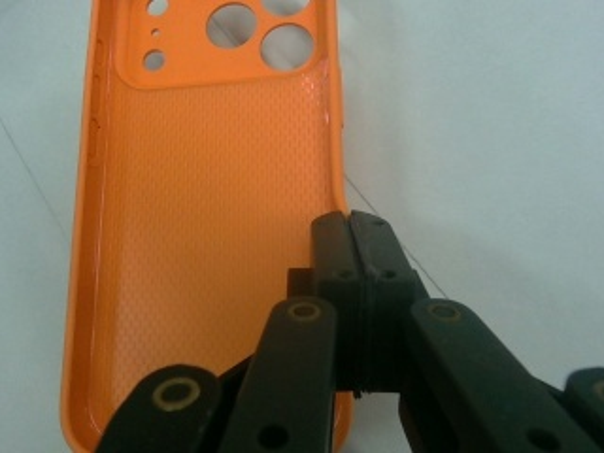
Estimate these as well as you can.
The orange phone case @ (201, 234) has a depth from the camera of 0.10m.
The camera sees the point at (372, 27) at a depth of 0.15m.
Between the orange phone case @ (201, 234) and the point at (555, 85), the distance is 0.12m.
From the lens, the point at (555, 85) is about 0.13m away.
